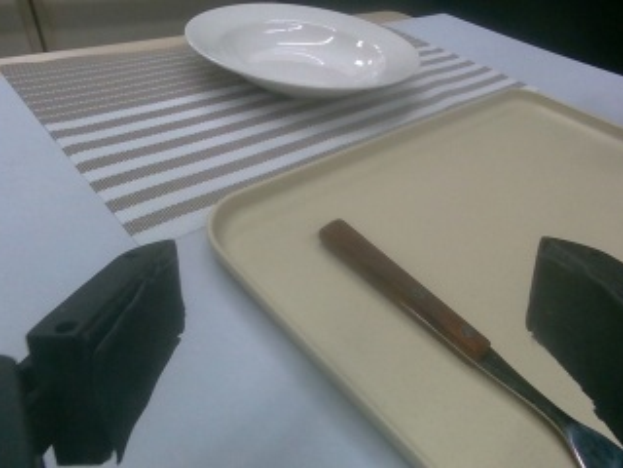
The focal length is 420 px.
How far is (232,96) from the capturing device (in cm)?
35.9

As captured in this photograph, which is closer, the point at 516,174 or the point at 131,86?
the point at 516,174

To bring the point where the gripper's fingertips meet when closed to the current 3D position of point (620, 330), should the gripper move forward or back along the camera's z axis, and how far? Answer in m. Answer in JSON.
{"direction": "back", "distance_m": 0.044}

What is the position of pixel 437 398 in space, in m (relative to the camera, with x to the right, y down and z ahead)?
(0.052, 0.067, 0.172)

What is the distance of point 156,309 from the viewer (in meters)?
0.075

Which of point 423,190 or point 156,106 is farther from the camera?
point 156,106

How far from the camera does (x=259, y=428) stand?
0.522ft

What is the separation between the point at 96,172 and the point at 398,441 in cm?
22.7

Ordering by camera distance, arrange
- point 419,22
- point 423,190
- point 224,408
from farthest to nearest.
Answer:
1. point 419,22
2. point 423,190
3. point 224,408

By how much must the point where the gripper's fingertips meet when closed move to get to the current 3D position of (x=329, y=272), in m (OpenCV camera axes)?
(-0.001, 0.012, 0.105)

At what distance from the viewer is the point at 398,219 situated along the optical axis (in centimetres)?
25.8

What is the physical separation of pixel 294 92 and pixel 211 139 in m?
0.084

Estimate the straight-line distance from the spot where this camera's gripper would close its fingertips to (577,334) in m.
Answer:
0.054

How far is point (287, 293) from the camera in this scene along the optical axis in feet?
0.671

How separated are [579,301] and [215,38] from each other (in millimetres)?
393

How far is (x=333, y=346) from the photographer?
18.5cm

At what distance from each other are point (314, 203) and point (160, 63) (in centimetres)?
23.9

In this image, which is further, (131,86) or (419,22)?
(419,22)

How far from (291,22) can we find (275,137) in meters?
0.199

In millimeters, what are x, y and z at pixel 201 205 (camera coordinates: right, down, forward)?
(-65, -17, 250)

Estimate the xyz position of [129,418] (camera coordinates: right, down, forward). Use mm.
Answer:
(-29, 30, 68)

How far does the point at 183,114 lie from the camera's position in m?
0.327

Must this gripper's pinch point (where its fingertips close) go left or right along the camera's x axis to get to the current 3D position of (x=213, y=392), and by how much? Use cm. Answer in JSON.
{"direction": "left", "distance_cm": 4.9}

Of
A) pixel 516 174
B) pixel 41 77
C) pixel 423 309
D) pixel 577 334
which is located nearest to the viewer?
pixel 577 334

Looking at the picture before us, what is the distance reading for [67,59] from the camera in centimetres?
38.2

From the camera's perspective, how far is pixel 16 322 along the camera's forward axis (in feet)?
0.591

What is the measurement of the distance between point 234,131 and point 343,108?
10.6 cm
